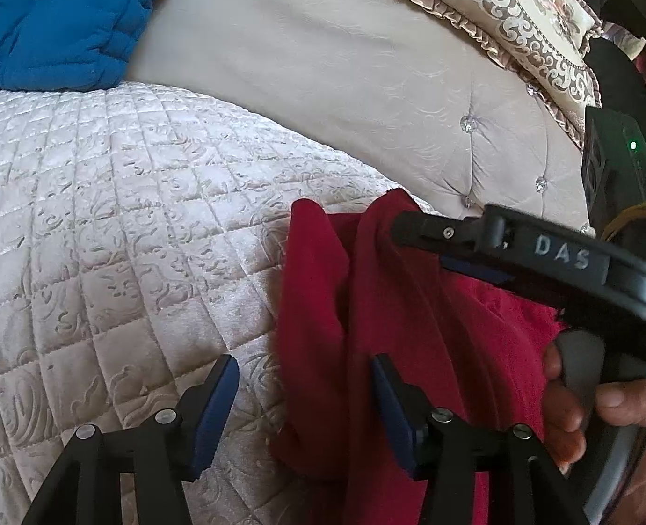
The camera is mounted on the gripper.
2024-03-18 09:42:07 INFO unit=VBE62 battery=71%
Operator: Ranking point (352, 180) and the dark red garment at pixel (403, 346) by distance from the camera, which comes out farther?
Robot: point (352, 180)
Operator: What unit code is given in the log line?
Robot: VBE62
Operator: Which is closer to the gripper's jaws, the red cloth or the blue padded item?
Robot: The red cloth
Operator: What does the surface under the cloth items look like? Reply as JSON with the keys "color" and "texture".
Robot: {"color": "off-white", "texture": "quilted"}
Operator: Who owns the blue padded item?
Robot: I can't tell who owns it from the photo.
